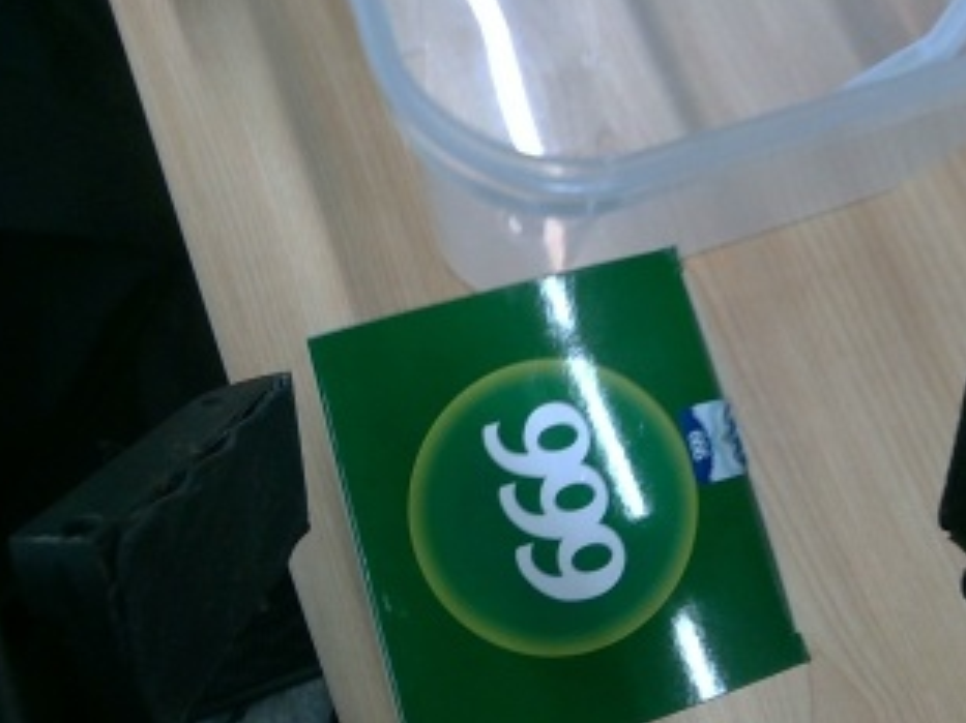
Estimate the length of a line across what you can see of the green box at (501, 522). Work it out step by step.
Physical span ≈ 7.3 cm
Edges: (363, 558), (742, 461)
Span in the image = √((742 - 363)² + (558 - 461)²) = 391 px
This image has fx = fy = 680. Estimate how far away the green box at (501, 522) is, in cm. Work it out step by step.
Depth = focal length × physical span / span in the image = 680 × 7.3 / 391 = 12.7 cm
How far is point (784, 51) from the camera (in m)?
0.23
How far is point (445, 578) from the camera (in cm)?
12.0
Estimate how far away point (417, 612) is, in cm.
11.8
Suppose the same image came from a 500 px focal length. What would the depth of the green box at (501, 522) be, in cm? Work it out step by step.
Depth = focal length × physical span / span in the image = 500 × 7.3 / 391 = 9.3 cm
